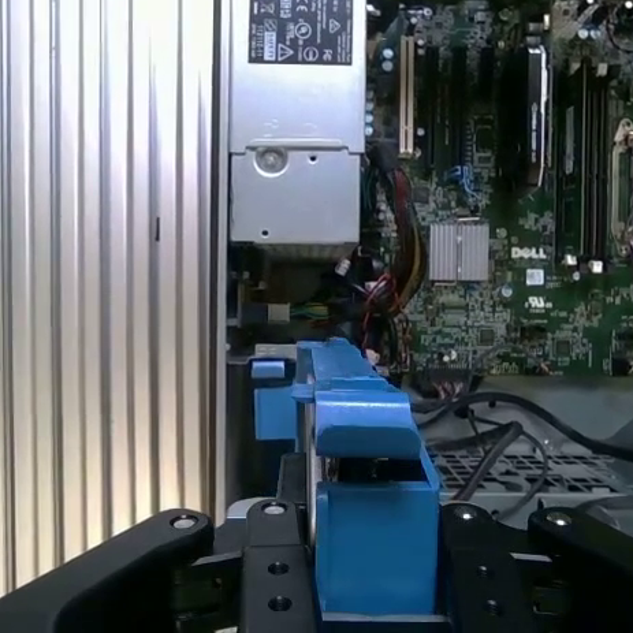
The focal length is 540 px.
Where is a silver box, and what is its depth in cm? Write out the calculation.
Position in the image: (295, 114)
Edge pixels: (230, 109), (363, 112)
Size in pixels = sqrt((363 - 230)^2 + (112 - 109)^2) = 133 px
Actual size: about 6.4 cm
Depth = focal length * actual size / size in pixels = 540 * 6.4 / 133 = 26.0 cm
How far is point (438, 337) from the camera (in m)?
0.404
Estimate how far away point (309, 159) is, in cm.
26.4
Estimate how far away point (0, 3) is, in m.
0.428
